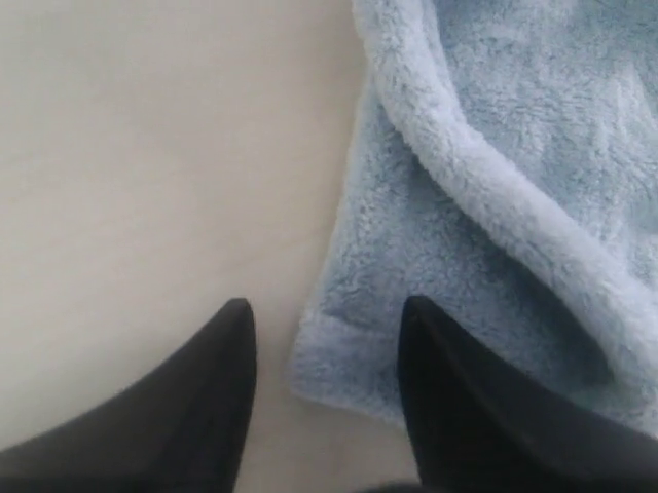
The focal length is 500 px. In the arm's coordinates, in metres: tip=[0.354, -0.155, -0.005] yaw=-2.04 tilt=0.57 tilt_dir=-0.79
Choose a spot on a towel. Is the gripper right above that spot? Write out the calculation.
Towel: at (499, 200)
Going straight down, the gripper lands at: (330, 356)
Gap right in the image ≈ 0.038 m
Gap up in the image ≈ 0.037 m
Image right, in the arm's axes = (cos(yaw), sin(yaw)) = (cos(-2.04), sin(-2.04)) = (-0.452, -0.892)
Image up, in the arm's axes = (-sin(yaw), cos(yaw)) = (0.892, -0.452)
Move = gap right × image right + gap up × image up = 0.038 × (-0.452, -0.892) + 0.037 × (0.892, -0.452) = (0.016, -0.051) m
Goal = tip + move = (0.354, -0.155) + (0.016, -0.051) = (0.370, -0.206) m
Distance to move = √(0.016² + (-0.051)²) = 0.053 m
Lined up (within 0.02 m)? 0.053 ≥ 0.02, so no
